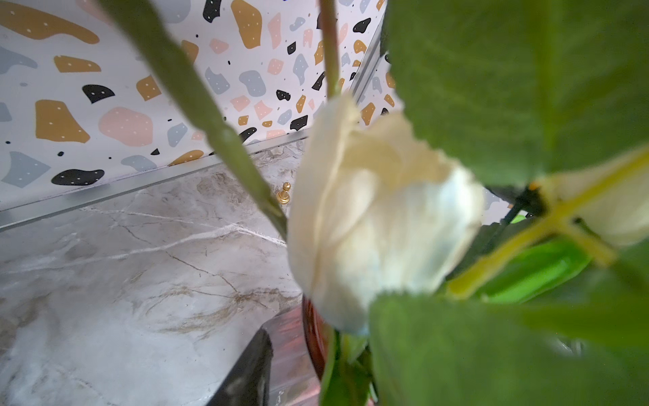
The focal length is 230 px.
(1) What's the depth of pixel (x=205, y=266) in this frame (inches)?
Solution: 11.6in
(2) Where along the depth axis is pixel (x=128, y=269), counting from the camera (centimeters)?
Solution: 26.1cm
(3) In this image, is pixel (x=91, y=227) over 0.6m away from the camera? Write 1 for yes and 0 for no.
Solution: 0
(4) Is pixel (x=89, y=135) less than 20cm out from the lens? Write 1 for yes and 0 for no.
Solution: 0
